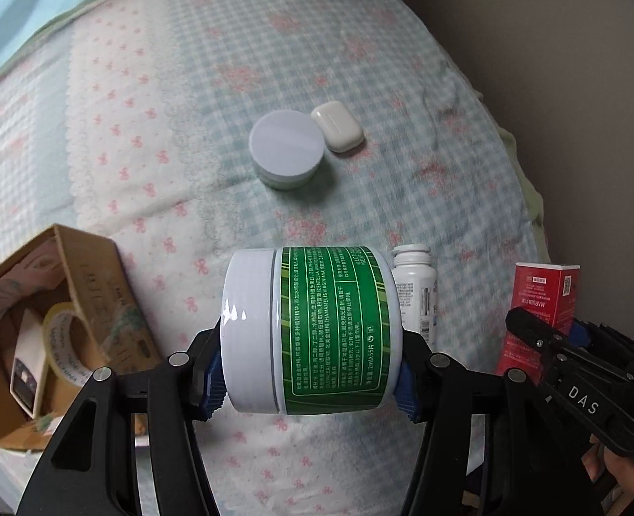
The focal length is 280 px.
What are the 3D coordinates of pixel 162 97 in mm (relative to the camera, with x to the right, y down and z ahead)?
(-181, -187, 247)

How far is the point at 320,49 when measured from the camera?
282 millimetres

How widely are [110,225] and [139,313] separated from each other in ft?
0.330

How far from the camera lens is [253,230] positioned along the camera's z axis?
26.0 cm

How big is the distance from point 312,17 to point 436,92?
207 millimetres

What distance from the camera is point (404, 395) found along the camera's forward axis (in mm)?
83

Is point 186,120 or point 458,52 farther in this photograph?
point 458,52

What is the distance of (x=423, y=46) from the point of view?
0.306 metres

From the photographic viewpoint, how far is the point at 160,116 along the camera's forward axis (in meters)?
0.246

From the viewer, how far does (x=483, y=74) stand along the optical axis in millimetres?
412

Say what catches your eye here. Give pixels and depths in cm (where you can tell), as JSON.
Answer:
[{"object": "tape roll", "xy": [64, 335]}, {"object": "white earbud case", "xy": [336, 126], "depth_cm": 27.1}, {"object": "bed", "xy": [130, 97], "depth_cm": 23.9}]

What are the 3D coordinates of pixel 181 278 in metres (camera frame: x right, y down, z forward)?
(-0.133, 0.021, 0.247)

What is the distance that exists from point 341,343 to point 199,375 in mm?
47

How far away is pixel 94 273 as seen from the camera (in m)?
0.170

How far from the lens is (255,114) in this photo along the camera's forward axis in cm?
26.5

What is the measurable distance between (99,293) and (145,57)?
31.1 centimetres

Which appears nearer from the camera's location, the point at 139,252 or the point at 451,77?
the point at 139,252

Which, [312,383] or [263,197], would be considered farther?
[263,197]
